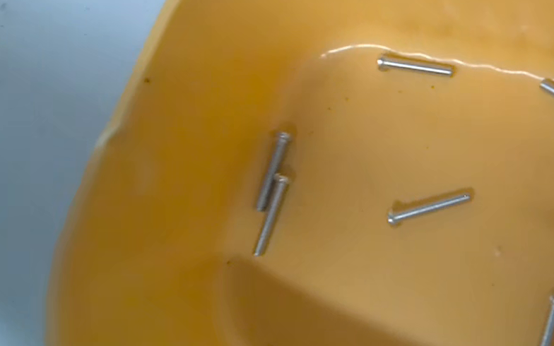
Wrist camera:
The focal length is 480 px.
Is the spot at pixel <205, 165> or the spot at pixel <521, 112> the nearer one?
The spot at pixel <521, 112>

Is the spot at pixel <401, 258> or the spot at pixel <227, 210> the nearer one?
The spot at pixel <401, 258>

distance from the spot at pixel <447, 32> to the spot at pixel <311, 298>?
11.3 centimeters

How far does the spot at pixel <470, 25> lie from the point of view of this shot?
17.1 centimeters

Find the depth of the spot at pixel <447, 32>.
18.1 centimeters

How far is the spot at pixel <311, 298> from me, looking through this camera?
19.5 centimeters

